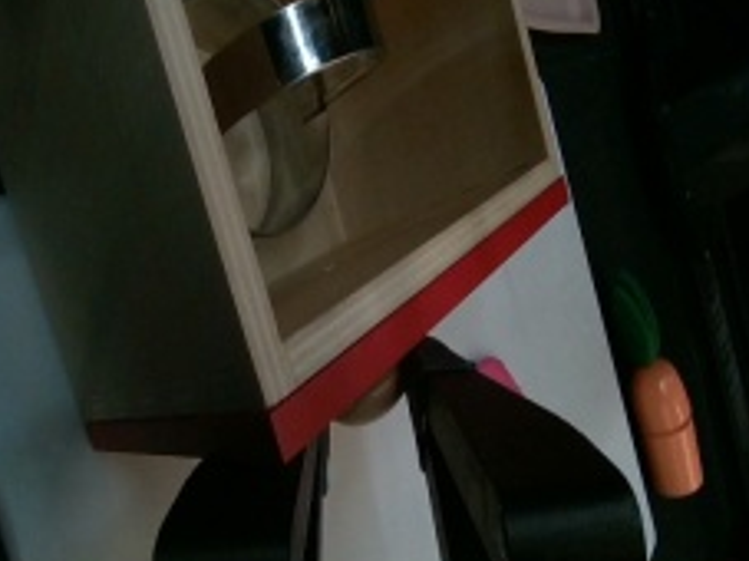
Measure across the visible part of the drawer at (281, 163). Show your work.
True size ~ 13.7 cm
Edges: (1, 163), (552, 163)
Size in pixels = 552 - 1 = 551 px
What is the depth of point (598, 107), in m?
0.426
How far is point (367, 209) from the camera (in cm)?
17.7
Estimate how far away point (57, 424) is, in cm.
13.5
